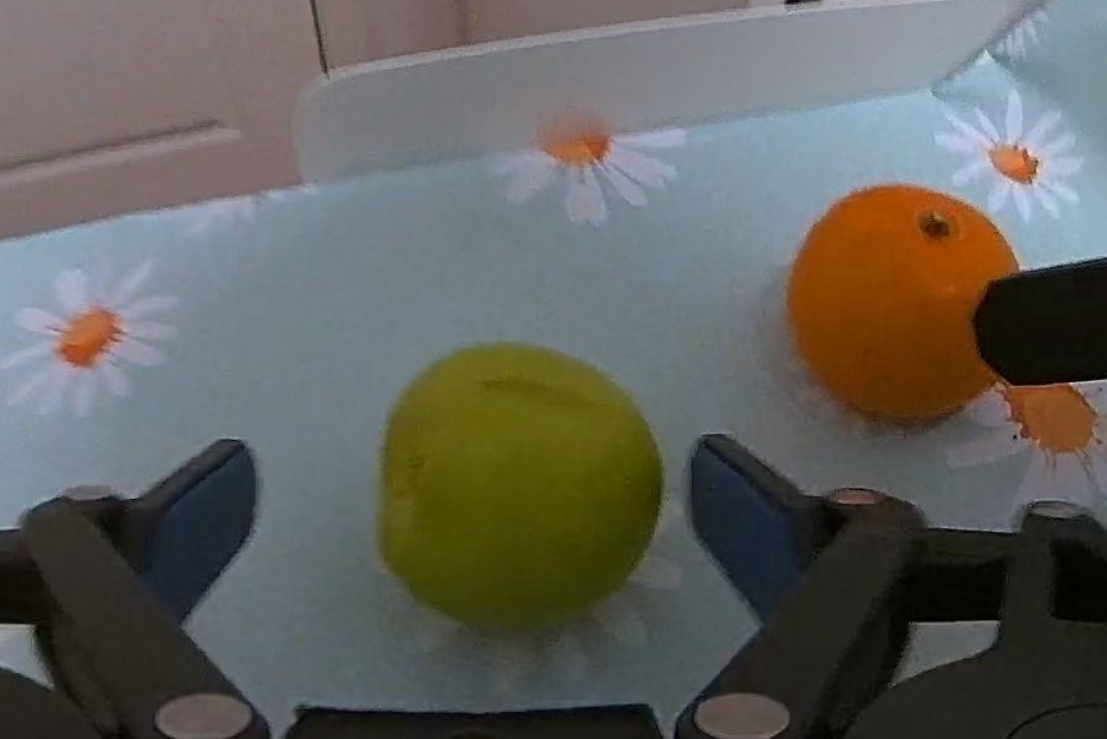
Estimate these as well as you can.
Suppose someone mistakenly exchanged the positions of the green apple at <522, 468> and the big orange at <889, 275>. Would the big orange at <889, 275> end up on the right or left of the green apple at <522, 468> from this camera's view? left
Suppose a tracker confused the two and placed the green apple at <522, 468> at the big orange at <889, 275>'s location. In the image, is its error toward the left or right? right
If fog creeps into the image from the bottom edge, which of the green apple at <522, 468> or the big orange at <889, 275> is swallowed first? the green apple
